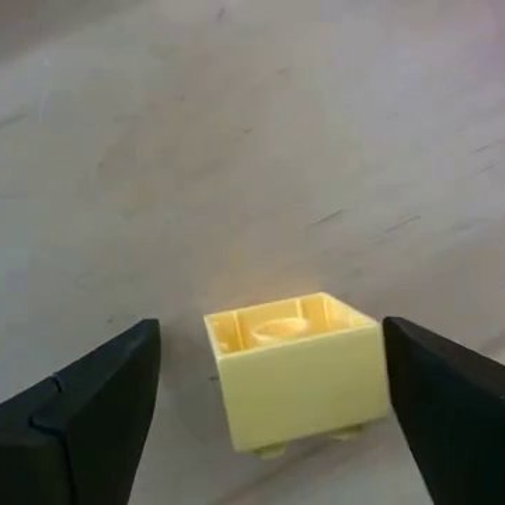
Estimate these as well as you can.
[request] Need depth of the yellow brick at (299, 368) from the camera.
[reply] It's 8.5 cm away.
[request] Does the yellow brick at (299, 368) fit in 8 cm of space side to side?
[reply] Yep
